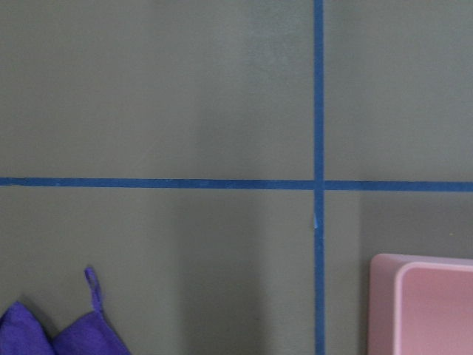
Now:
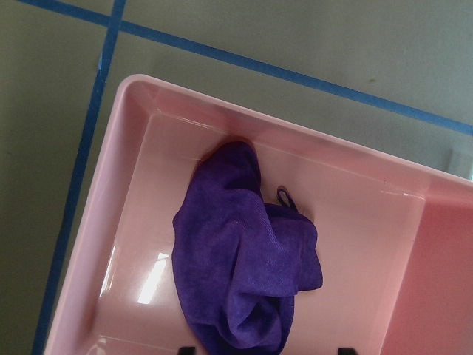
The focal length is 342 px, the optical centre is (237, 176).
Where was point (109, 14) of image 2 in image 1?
[312, 178]
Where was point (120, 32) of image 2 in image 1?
[325, 191]
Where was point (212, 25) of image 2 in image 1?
[407, 161]
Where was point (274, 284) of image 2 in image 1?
out of view
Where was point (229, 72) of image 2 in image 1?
[436, 200]
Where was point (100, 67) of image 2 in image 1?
[315, 226]
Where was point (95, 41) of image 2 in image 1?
[306, 205]
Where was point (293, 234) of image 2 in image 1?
out of view
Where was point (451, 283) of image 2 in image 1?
out of view
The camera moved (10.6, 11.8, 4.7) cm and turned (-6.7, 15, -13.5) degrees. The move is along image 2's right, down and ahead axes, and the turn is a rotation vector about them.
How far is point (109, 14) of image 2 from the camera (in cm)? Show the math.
Same point in image 1: (312, 178)
Lens distortion: small
Corrected for the turn = (312, 178) rotated by (6.7, -15, 13.5) degrees = (224, 145)
Parallax in y = 145 - 14 = 131 px
Pixels from centre = 145 - 176 = -31 px
Depth = (focal length · move down - pixels from centre · move ahead) / parallax = (342 · 11.8 - (-31) · 4.7) / 131 = (4035.6 - (-145.7)) / 131 = 4181.3 / 131 = 31.9 cm
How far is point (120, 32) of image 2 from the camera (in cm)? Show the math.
Same point in image 1: (325, 191)
Lens distortion: small
Corrected for the turn = (325, 191) rotated by (6.7, -15, 13.5) degrees = (233, 160)
Parallax in y = 160 - 32 = 128 px
Pixels from centre = 160 - 176 = -16 px
Depth = (focal length · move down - pixels from centre · move ahead) / parallax = (342 · 11.8 - (-16) · 4.7) / 128 = (4035.6 - (-75.2)) / 128 = 4110.8 / 128 = 32.1 cm
